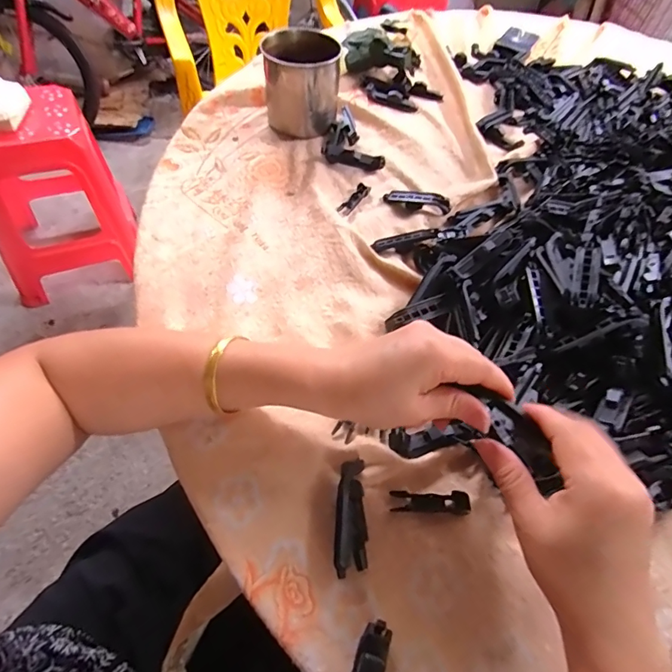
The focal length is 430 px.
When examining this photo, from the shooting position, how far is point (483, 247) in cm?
39.1

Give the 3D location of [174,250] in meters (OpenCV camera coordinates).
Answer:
(-0.159, -0.085, 0.425)

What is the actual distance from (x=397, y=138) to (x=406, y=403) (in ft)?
1.37

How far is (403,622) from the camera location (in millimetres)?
271

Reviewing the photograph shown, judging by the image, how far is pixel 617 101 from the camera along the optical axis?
2.016 feet

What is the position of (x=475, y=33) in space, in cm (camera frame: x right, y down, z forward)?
(25.3, -54.8, 78.3)

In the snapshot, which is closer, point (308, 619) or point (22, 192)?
point (308, 619)

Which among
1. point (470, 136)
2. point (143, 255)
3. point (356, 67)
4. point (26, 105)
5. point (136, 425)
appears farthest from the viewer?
point (26, 105)

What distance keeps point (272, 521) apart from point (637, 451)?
267mm

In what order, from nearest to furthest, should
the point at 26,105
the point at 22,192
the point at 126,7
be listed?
the point at 26,105
the point at 22,192
the point at 126,7

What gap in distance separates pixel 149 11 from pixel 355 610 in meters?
2.23

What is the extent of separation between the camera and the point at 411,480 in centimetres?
31.9

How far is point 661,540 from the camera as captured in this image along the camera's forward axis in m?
0.31

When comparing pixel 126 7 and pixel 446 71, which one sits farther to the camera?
pixel 126 7

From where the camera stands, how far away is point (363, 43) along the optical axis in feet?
2.02

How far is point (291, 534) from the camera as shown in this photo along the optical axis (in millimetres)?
295

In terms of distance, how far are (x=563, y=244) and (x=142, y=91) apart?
2049 millimetres

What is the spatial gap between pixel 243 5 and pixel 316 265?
1328 millimetres

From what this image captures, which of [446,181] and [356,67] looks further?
[356,67]

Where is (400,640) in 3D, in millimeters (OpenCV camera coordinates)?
(40, 188, 266)

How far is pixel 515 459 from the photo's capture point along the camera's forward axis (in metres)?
0.26

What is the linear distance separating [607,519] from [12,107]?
1.32 meters

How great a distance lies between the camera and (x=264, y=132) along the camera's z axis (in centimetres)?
55.0
